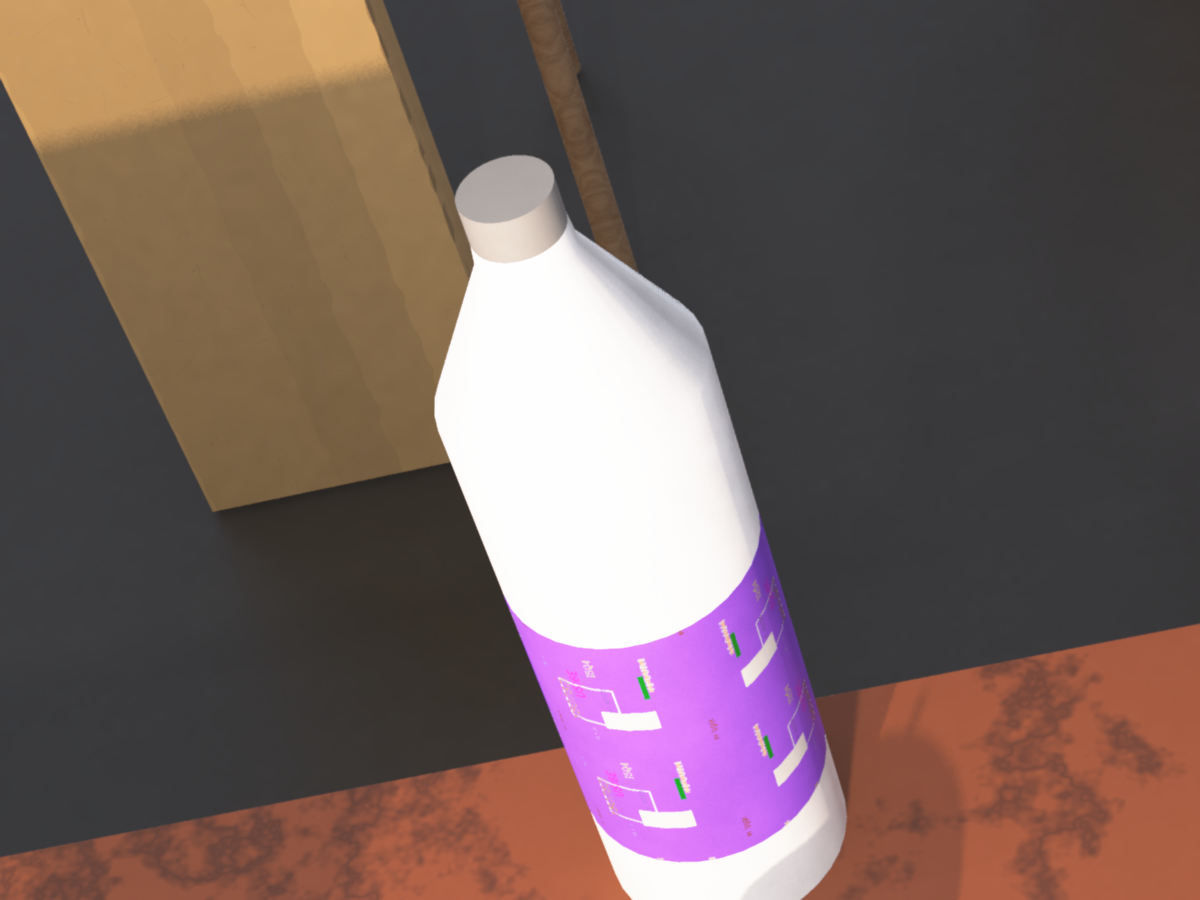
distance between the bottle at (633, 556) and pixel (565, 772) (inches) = 8.7
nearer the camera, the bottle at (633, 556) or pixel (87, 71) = bottle at (633, 556)
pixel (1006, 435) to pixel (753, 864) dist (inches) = 56.3
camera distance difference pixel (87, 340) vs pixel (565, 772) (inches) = 66.4
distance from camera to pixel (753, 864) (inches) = 39.7
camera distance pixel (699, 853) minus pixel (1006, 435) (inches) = -55.2
